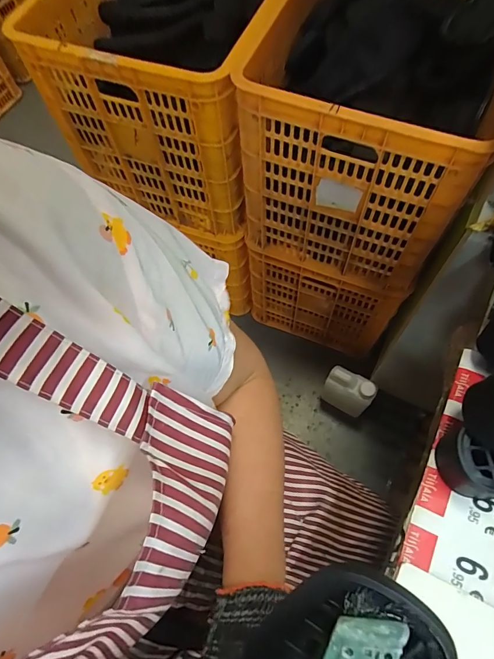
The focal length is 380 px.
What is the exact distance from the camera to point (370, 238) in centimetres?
78.6

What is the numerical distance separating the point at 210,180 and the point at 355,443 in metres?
0.816

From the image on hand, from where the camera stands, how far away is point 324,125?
62.9 centimetres

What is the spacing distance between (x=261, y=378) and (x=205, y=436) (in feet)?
0.375

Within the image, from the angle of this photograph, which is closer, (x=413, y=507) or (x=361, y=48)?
(x=413, y=507)

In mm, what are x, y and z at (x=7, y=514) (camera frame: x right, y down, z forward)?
(-119, 93, 183)

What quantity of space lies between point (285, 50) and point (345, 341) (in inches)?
28.69

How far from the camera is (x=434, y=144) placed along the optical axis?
1.864ft

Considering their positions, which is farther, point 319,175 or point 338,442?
point 338,442

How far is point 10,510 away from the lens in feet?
0.606

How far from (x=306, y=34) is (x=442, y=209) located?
442 millimetres

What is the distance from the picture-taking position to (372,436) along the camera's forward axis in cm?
110.5

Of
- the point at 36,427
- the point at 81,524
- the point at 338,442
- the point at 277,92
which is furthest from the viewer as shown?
the point at 338,442

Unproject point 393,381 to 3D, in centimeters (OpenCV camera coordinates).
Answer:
(38.1, 14.2, 96.7)

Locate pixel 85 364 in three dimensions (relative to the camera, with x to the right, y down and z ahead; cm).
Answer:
(-8.0, 1.9, 19.0)

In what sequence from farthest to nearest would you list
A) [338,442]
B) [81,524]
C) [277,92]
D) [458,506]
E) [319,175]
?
[338,442] > [319,175] > [277,92] > [458,506] > [81,524]

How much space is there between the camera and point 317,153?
0.684m

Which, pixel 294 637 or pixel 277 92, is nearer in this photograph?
pixel 294 637

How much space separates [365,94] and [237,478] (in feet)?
2.816

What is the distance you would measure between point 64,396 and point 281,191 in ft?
2.284

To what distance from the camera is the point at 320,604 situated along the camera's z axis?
0.187m

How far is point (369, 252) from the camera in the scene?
81.9 cm

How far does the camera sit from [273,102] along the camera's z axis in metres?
0.637
